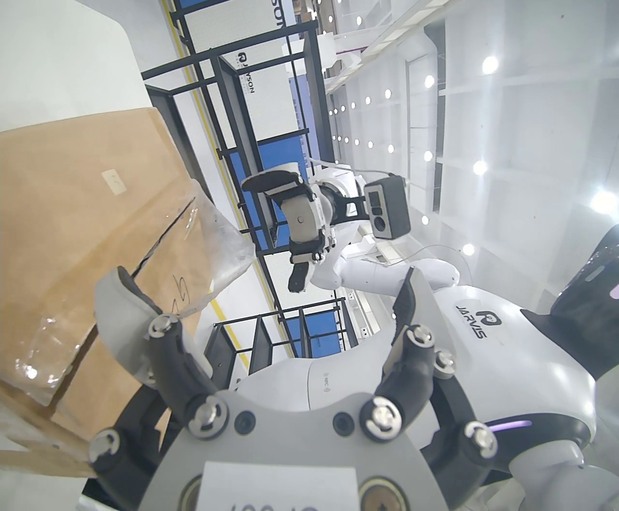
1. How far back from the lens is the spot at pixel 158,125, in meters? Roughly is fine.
Approximately 0.28 meters.
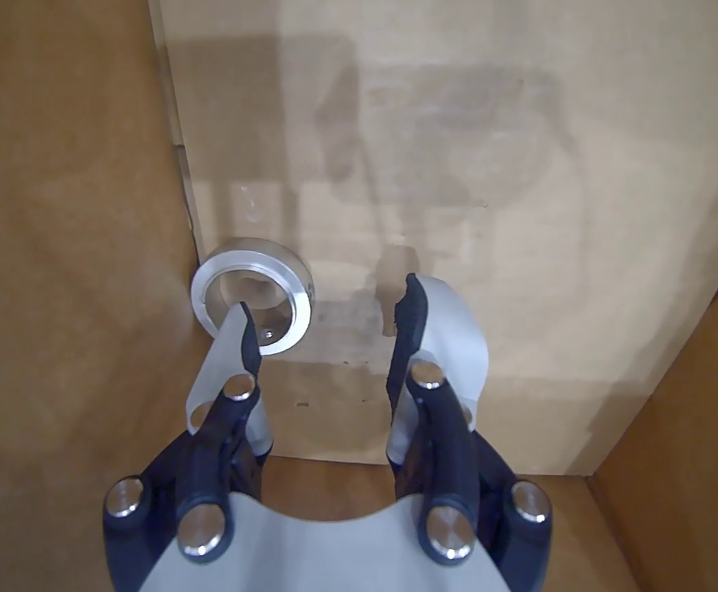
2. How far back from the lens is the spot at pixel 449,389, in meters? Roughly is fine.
Approximately 0.08 meters.
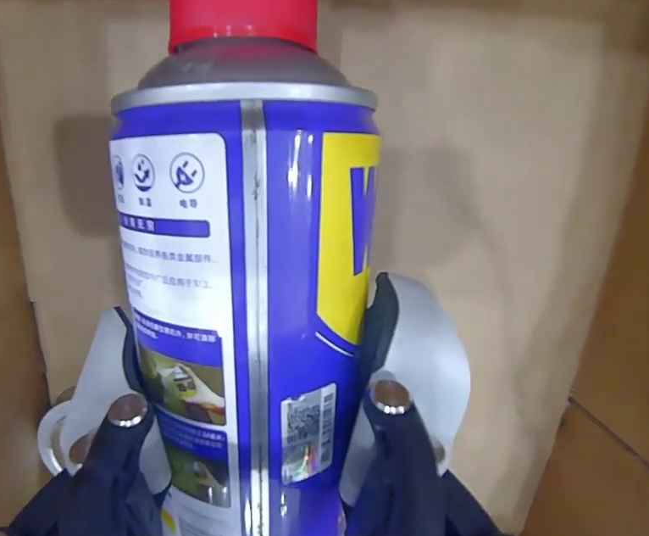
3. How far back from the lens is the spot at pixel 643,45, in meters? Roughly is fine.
Approximately 0.14 meters.
